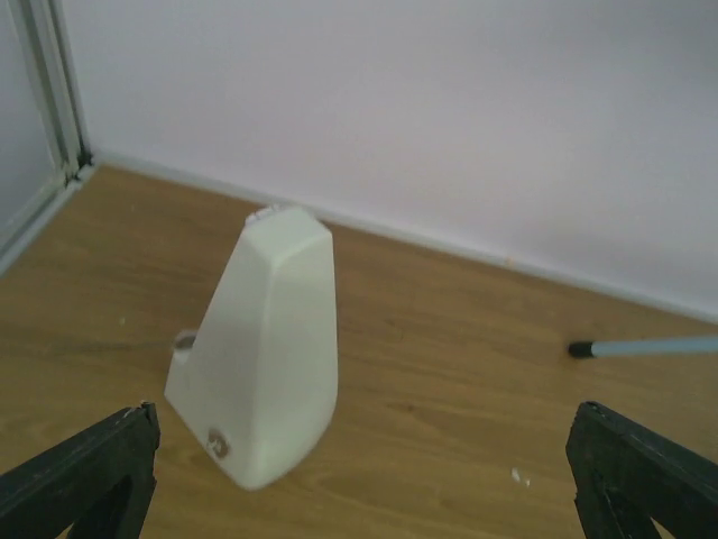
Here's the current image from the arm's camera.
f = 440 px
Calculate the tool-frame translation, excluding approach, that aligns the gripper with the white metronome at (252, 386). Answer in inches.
2.3 inches to the left, 3.5 inches down
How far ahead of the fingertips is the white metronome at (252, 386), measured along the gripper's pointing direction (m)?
~0.122 metres
